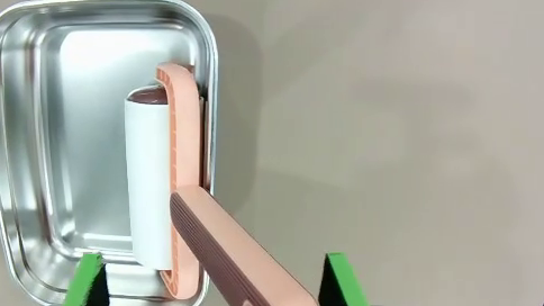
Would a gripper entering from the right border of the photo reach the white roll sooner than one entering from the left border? no
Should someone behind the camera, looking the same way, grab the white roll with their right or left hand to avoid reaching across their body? left
